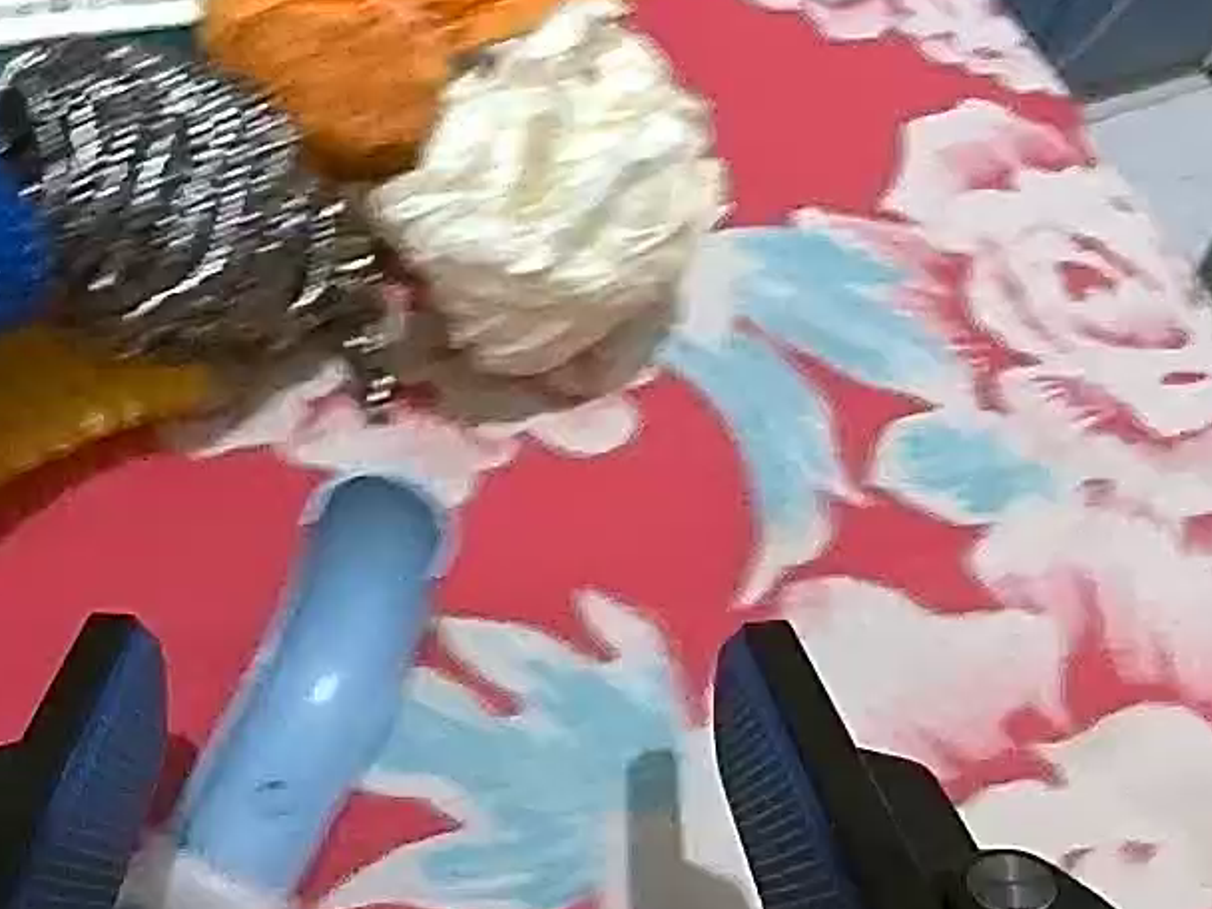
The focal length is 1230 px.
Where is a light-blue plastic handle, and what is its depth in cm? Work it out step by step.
Position in the image: (331, 698)
Edges: (218, 724), (355, 789)
Apparent size = sqrt((355 - 218)^2 + (789 - 724)^2) = 152 px
Real size ≈ 1.9 cm
Depth = focal length * real size / apparent size = 1230 * 1.9 / 152 = 15.4 cm
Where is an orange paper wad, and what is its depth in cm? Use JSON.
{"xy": [381, 20], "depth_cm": 19.4}
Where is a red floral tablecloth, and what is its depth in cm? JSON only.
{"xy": [880, 240], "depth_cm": 22.8}
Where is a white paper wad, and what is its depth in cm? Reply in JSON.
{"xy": [561, 200], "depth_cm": 16.4}
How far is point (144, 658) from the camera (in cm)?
11.7
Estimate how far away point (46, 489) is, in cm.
17.7
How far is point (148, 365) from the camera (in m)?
0.174
